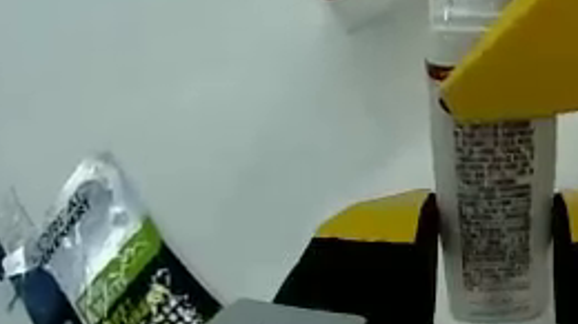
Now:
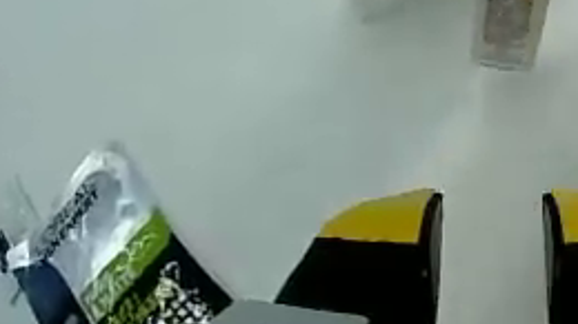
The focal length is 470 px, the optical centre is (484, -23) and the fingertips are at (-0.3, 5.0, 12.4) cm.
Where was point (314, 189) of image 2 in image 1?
[298, 198]
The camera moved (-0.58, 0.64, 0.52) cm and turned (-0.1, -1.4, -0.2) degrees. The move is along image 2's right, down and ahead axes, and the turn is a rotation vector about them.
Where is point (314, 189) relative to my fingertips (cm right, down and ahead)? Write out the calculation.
Match in image 1: (298, 198)
Lens distortion: too large to triangulate
Depth: about 17.8 cm
Right of the camera: about -7.3 cm
Down from the camera: about 9.1 cm
Offset = (right, down, depth) - fingertips = (-7.3, 9.1, 17.8) - (-0.3, 5.0, 12.4) = (-7.0, 4.1, 5.4) cm
Would the fingertips close on that exact spot? no
